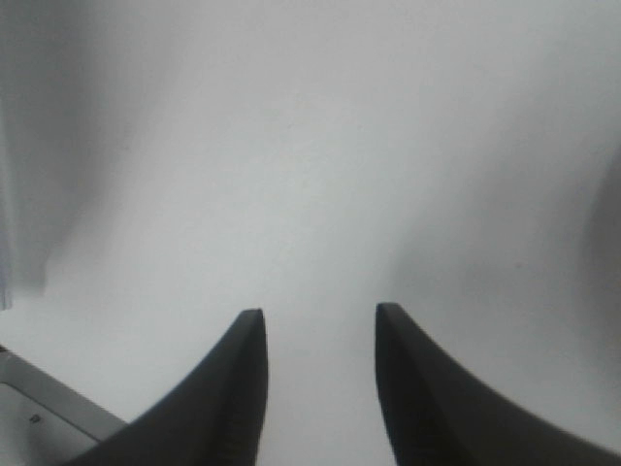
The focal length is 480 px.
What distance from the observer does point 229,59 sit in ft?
0.73

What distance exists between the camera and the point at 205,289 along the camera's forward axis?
24.0 centimetres

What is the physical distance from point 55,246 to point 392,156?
180 mm

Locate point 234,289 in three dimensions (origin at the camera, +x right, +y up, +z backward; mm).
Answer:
(-37, -36, -236)

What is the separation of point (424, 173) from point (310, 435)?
0.447ft

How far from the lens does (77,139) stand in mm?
245

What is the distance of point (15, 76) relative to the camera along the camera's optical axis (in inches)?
9.82

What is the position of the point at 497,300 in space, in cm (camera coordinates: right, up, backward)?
(7.9, -3.6, -20.8)

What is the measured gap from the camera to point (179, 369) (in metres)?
0.25

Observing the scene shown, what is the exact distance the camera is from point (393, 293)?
0.714 ft

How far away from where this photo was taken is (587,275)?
199 mm

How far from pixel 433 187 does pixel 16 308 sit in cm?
23.0

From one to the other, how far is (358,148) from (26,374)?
232mm

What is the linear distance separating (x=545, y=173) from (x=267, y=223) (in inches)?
4.76

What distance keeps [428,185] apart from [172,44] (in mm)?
134

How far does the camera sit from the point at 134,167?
0.787ft

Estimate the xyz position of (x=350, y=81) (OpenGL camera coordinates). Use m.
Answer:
(0.017, 0.059, -0.211)

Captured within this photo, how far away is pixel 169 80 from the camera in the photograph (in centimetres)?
23.0
